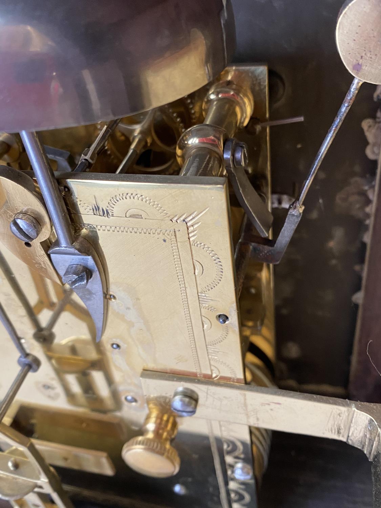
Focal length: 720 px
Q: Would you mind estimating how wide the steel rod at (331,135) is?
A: 0.2 cm.
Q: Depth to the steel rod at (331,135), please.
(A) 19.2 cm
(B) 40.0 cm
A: (A)
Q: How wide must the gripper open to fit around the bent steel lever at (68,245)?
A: 1.1 cm.
